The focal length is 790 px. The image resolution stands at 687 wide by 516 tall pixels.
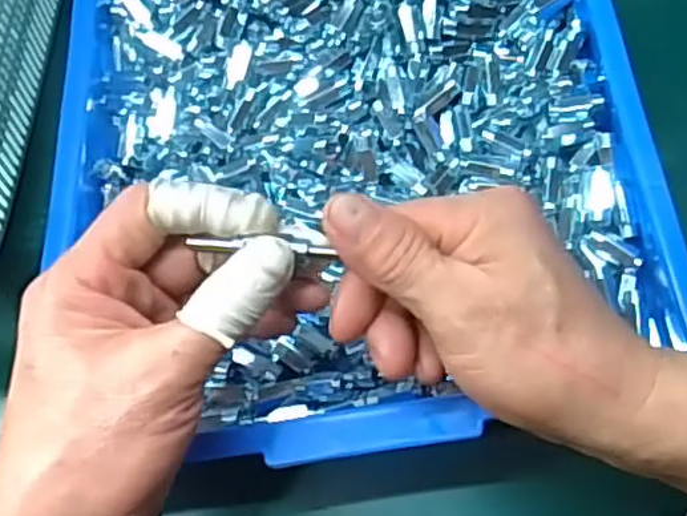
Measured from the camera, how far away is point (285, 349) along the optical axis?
1.273ft

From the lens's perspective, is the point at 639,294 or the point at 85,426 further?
the point at 639,294

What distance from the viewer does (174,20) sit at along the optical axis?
0.430 metres

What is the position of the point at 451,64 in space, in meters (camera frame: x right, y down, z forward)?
(0.058, -0.104, 0.416)

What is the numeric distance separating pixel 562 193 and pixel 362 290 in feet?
0.444

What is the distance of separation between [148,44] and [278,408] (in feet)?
0.669

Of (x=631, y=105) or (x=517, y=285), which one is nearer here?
(x=517, y=285)

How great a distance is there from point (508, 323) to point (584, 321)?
0.027 metres

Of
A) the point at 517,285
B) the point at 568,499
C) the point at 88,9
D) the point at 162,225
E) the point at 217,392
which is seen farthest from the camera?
the point at 88,9

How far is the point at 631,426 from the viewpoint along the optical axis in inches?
10.23

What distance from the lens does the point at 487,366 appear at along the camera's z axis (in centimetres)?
26.8

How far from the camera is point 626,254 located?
1.172 feet

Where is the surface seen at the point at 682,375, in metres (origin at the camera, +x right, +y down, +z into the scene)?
(0.116, 0.041, 0.263)

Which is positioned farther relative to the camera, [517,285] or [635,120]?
[635,120]

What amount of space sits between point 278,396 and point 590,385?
16.2 centimetres

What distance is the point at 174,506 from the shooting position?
1.258 ft

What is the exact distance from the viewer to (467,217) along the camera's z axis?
28.1 cm

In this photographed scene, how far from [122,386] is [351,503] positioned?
0.436 ft

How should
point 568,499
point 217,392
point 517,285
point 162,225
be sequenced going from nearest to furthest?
point 517,285 → point 162,225 → point 568,499 → point 217,392

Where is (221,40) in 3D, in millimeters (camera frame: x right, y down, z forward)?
(-64, -116, 427)

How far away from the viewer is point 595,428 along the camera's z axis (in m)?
0.263

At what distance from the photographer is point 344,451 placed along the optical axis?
1.099ft

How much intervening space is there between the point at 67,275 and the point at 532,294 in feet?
0.516
